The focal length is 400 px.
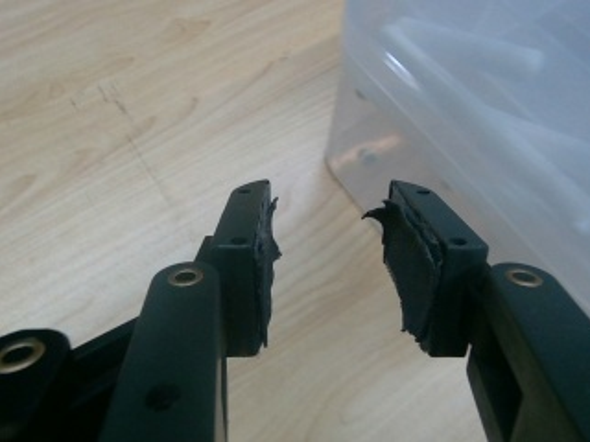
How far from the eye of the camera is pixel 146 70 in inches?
11.58

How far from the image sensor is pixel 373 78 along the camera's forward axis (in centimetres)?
17.3

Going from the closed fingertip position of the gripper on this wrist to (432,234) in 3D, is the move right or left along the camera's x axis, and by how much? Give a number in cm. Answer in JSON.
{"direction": "right", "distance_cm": 1.9}

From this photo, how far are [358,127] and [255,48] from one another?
0.142 meters

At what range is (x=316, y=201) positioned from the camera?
25.9 centimetres

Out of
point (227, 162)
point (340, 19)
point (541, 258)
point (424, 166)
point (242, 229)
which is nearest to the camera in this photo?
point (242, 229)

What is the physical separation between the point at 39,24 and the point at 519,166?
346mm

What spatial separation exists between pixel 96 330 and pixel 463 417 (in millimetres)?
204

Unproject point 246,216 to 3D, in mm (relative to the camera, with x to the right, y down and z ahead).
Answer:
(-12, -1, 95)

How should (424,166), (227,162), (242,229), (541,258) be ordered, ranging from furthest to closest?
(227,162) > (424,166) > (541,258) > (242,229)

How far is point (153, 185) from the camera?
0.844 feet

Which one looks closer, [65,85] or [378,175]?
[378,175]

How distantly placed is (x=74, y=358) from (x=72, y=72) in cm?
28.9

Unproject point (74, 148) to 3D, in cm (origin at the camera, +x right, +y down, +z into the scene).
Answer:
(-14.6, -4.8, 26.5)

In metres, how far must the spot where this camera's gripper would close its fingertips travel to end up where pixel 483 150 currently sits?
0.080

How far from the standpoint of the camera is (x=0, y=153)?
26.1 cm

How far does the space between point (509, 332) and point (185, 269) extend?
0.193 feet

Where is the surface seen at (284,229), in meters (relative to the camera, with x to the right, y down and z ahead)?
(-0.006, 0.005, 0.250)

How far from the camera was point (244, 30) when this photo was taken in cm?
31.6

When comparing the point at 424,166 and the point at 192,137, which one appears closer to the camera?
the point at 424,166

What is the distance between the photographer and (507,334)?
6.5cm

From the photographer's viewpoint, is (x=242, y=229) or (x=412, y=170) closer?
(x=242, y=229)

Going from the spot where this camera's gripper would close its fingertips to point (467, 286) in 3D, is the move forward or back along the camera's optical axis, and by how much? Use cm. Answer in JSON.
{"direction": "back", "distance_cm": 3.2}

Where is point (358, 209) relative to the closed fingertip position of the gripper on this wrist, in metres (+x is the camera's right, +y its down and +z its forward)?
(0.030, -0.015, 0.145)

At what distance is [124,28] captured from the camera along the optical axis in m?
0.309

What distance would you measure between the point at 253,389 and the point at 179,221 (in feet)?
0.354

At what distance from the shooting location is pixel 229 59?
30.3cm
